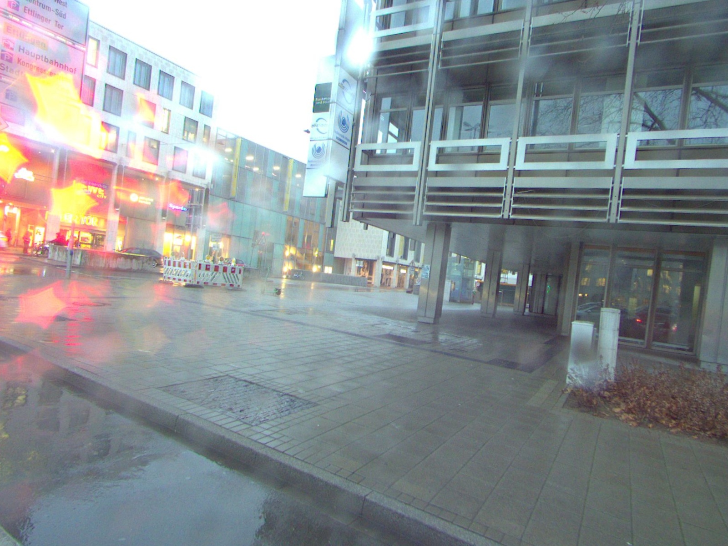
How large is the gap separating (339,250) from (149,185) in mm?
34915

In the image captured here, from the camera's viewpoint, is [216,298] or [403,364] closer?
[403,364]

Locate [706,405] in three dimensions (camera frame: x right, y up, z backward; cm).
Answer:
(434, -161, -551)

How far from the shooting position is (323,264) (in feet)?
257

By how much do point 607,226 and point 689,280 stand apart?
8.34 metres

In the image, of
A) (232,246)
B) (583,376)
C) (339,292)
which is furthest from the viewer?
(339,292)

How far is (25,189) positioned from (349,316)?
4275 cm

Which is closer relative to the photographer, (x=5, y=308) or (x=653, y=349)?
(x=5, y=308)

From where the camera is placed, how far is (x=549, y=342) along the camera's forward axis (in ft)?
40.9

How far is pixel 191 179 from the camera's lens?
52.4 m

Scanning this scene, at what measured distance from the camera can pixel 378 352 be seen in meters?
8.32

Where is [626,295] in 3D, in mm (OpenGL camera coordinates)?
(8261, -680, -13860)

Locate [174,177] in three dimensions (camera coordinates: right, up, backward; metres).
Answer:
(-20.85, 10.17, -50.64)

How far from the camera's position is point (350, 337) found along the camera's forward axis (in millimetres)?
9684

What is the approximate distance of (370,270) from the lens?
3143 inches

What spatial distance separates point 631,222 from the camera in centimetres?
1014

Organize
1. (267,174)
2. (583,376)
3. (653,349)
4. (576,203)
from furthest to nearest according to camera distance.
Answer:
(267,174)
(653,349)
(576,203)
(583,376)

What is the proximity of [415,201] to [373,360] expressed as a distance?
21.7ft

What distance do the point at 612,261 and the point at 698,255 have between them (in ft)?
7.35

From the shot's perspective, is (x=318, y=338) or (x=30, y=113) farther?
(x=30, y=113)

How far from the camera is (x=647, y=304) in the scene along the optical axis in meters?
13.5

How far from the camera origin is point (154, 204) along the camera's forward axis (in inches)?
2077

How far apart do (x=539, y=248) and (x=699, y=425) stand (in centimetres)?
1270
